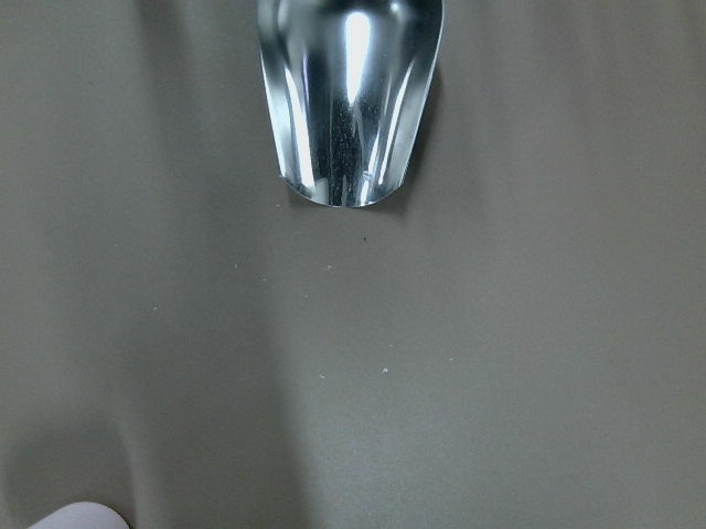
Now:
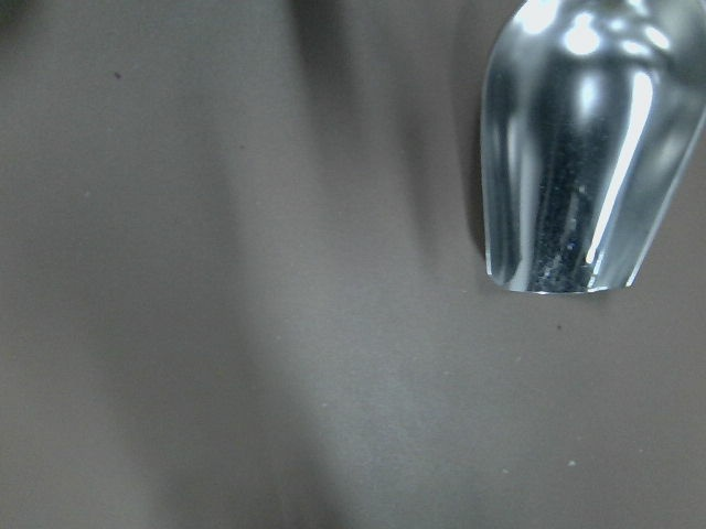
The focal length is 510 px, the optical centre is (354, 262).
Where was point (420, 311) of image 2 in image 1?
[242, 223]
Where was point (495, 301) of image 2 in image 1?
[306, 215]
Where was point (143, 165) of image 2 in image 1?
out of view
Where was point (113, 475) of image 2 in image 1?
out of view
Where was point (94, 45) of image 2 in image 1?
out of view
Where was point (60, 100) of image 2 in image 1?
out of view
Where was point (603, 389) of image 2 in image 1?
[410, 298]
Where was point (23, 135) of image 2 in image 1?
out of view
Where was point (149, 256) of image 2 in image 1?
out of view
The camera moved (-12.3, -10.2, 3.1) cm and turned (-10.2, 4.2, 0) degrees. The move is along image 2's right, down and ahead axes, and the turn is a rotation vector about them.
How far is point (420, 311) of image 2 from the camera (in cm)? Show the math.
Match in image 1: (242, 223)
Lens distortion: small
Corrected for the turn = (242, 223) rotated by (10.2, -4.2, 0) degrees = (198, 128)
Parallax in x = 198 - 420 = -222 px
Pixels from centre = 198 - 354 = -156 px
Depth = (focal length × move right - pixels from centre × move ahead) / parallax = (510 × (-12.3) - (-156) × 3.1) / (-222) = (-6273 - (-483.6)) / (-222) = -5789.4 / (-222) = 26.1 cm
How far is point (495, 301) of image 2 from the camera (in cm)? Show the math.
Match in image 1: (306, 215)
Lens distortion: small
Corrected for the turn = (306, 215) rotated by (10.2, -4.2, 0) degrees = (266, 120)
Parallax in x = 266 - 495 = -229 px
Pixels from centre = 266 - 354 = -88 px
Depth = (focal length × move right - pixels from centre × move ahead) / parallax = (510 × (-12.3) - (-88) × 3.1) / (-229) = (-6273 - (-272.8)) / (-229) = -6000.2 / (-229) = 26.2 cm
